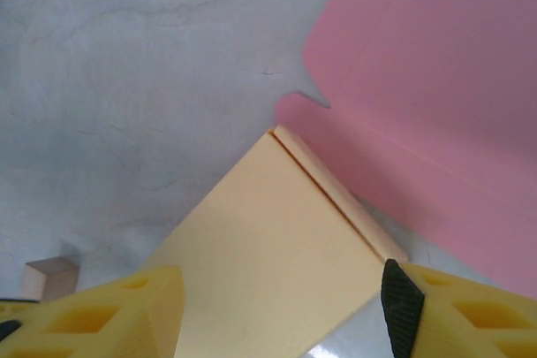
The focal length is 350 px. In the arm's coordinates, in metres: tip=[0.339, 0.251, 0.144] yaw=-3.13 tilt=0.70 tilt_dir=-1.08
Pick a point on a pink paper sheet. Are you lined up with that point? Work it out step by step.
Pink paper sheet: at (434, 61)
Going straight down, the gripper lands at: (349, 245)
Offset right in the image ≈ 0.048 m
Offset up in the image ≈ 0.105 m
Image right, in the arm's axes = (cos(yaw), sin(yaw)) = (cos(-3.13), sin(-3.13)) = (-1.000, -0.012)
Image up, in the arm's axes = (-sin(yaw), cos(yaw)) = (0.012, -1.000)
Move = offset right * image right + offset up * image up = 0.048 * (-1.000, -0.012) + 0.105 * (0.012, -1.000) = (-0.047, -0.106) m
New position = tip + move = (0.339, 0.251) + (-0.047, -0.106) = (0.292, 0.145) m
Distance to move = sqrt((-0.047)^2 + (-0.106)^2) = 0.116 m
Lined up (within 0.02 m)? 0.116 >= 0.02, so no
